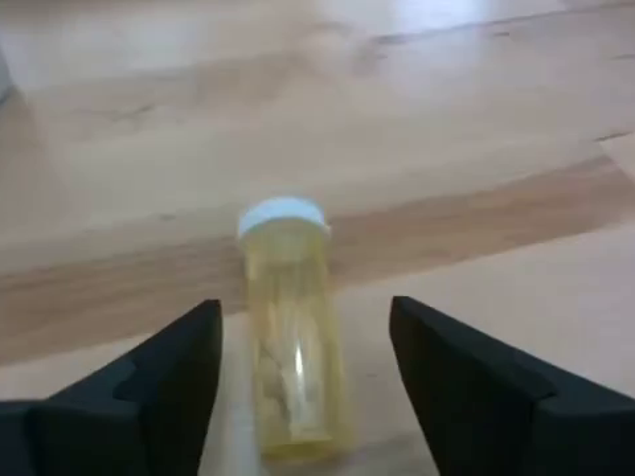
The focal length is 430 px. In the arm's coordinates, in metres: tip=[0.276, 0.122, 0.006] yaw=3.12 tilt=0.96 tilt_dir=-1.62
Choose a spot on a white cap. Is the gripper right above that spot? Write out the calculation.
White cap: pixel (283, 212)
Going straight down, the gripper lands at: (302, 325)
Offset right in the image ~ -0.006 m
Offset up in the image ~ 0.028 m
Image right, in the arm's axes = (cos(yaw), sin(yaw)) = (cos(3.12), sin(3.12)) = (-1.000, 0.022)
Image up, in the arm's axes = (-sin(yaw), cos(yaw)) = (-0.022, -1.000)
Move = offset right * image right + offset up * image up = -0.006 * (-1.000, 0.022) + 0.028 * (-0.022, -1.000) = (0.005, -0.028) m
Target = tip + move = (0.276, 0.122) + (0.005, -0.028) = (0.281, 0.094) m
Distance to move = sqrt(0.005**2 + (-0.028)**2) = 0.028 m
Lined up (within 0.02 m)? 0.028 >= 0.02, so no
